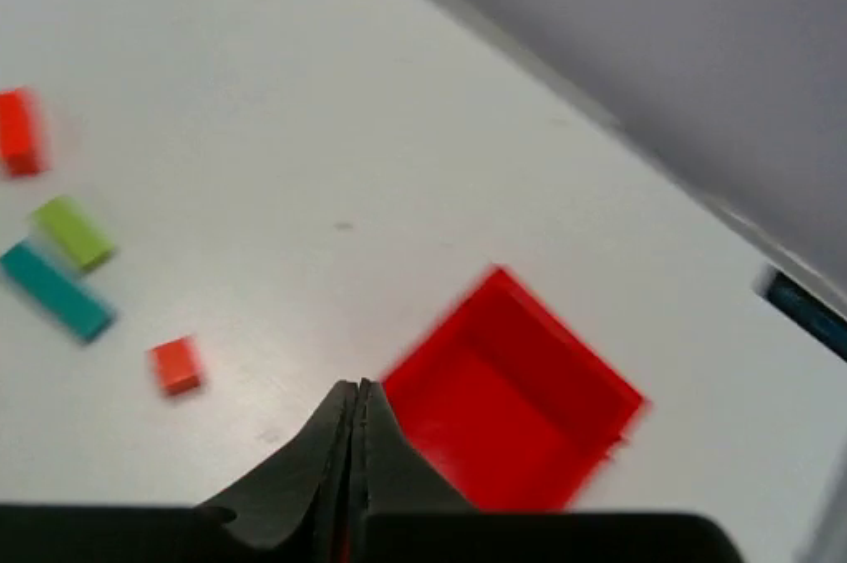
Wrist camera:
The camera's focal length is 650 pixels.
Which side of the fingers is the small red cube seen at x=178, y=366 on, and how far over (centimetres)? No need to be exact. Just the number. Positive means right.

-12

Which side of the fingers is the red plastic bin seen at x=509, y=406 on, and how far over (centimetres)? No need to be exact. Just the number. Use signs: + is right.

9

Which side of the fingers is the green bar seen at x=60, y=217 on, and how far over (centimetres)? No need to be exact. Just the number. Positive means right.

-21

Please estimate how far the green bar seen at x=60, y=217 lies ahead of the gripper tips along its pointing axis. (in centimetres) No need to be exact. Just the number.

23

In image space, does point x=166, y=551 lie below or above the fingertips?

below

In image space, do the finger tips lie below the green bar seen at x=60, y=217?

yes

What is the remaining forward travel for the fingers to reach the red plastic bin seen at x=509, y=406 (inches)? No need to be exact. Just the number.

6

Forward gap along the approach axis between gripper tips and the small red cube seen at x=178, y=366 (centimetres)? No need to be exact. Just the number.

14

